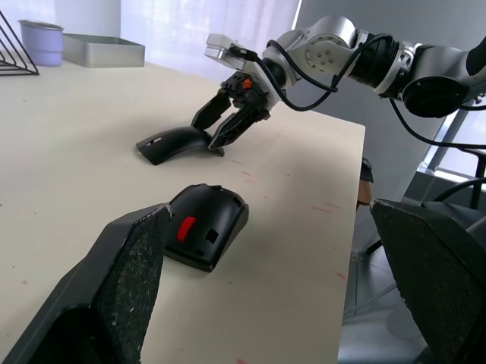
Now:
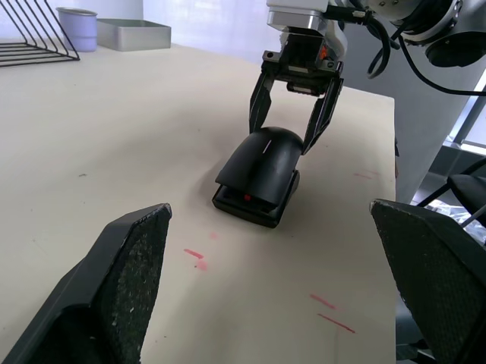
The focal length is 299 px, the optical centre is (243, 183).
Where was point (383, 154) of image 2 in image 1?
[346, 185]
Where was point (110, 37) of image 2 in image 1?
[78, 53]
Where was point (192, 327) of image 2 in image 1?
out of view
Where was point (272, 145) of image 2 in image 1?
moved
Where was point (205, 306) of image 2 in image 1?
out of view
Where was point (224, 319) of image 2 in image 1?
out of view
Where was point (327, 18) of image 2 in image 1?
moved
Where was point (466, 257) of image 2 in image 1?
on the gripper
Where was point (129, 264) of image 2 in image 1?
on the gripper
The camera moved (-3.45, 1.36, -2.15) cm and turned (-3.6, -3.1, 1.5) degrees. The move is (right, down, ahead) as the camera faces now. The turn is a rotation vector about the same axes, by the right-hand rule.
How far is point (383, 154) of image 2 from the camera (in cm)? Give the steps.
Same point in image 1: (346, 185)
Lens distortion: small
With the camera's turn undone = (346, 185) rotated by (3.6, 3.1, -1.5) degrees = (364, 163)
Shift in x = 364 - 383 = -19 px
Pixels from centre = 364 - 243 = 121 px
Depth = (focal length * move right - pixels from centre * move ahead) / shift = (299 * (-3.45) - 121 * (-2.15)) / (-19) = (-1031.55 - (-260.15)) / (-19) = -771.4 / (-19) = 40.6 cm
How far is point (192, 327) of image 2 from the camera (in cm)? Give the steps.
Same point in image 1: out of view, so can't triangulate
Estimated depth ≈ 15.3 cm
